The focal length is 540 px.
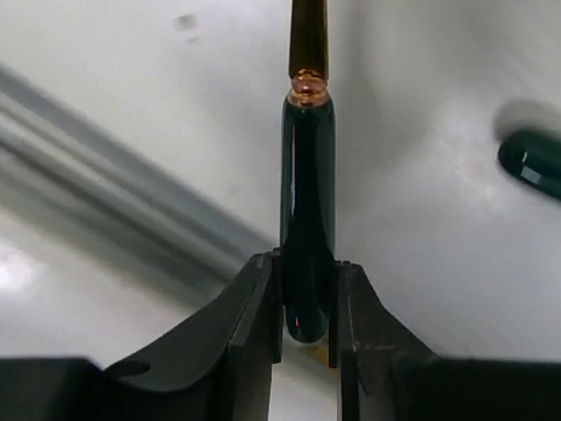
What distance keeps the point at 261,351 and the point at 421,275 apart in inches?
4.07

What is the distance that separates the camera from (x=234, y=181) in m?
0.16

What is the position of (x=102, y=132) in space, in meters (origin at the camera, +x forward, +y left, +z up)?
(0.163, 0.052, 0.023)

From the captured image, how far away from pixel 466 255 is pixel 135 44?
115mm

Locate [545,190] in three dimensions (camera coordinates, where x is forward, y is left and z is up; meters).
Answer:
(0.137, -0.071, 0.005)

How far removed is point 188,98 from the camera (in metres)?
0.15

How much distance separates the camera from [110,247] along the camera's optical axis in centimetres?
18.9

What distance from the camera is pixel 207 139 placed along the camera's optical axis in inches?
6.15

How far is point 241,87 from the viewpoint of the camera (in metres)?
0.14

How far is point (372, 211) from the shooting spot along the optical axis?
16.1 centimetres

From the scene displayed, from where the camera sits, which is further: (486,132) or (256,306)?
(486,132)

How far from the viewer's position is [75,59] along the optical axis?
0.486 feet

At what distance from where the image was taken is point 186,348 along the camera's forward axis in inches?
3.40

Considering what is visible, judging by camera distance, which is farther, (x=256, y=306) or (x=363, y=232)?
(x=363, y=232)

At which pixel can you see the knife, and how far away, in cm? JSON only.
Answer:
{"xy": [307, 179], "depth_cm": 12.2}

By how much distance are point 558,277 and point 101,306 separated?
0.16m

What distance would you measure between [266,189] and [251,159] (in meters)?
0.01

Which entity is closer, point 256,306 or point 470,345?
point 256,306
